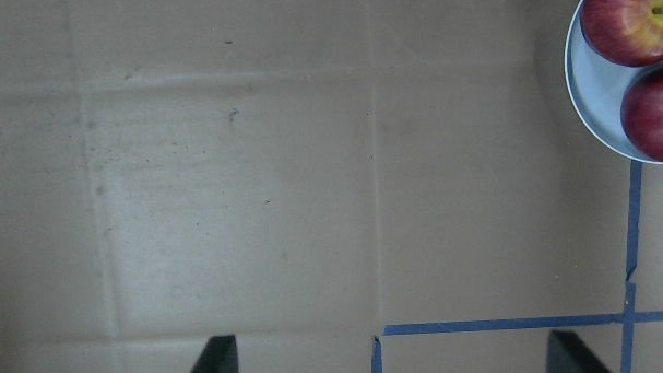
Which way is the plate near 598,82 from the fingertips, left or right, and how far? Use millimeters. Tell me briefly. Around 196 millimetres right.
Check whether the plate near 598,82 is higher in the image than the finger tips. Yes.
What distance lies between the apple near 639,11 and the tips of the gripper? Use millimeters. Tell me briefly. Around 322 millimetres to the apple near 639,11.
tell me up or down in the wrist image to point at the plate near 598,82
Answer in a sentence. Nudge it up.
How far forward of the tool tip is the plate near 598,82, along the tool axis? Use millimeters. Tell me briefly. About 287 millimetres, forward only.
